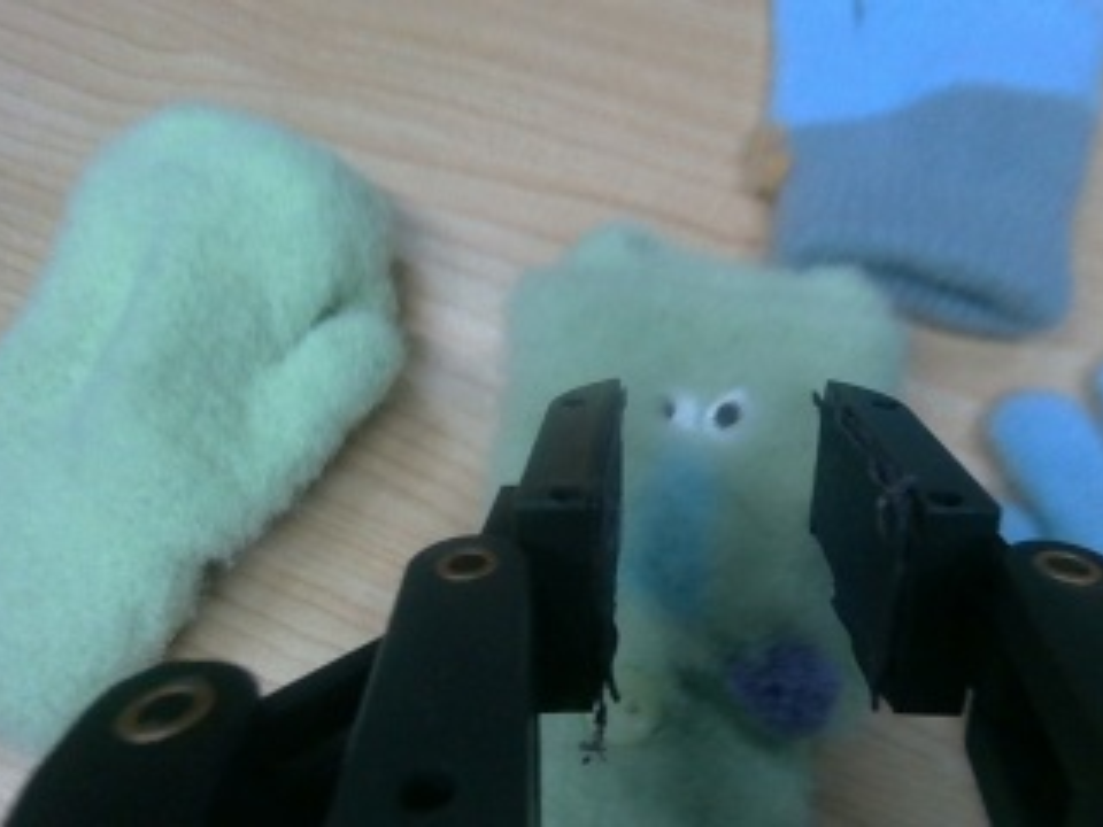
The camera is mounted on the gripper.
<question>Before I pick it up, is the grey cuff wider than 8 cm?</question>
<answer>no</answer>
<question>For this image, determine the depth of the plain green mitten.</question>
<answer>12.5 cm</answer>
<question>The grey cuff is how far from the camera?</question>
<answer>15.5 cm</answer>
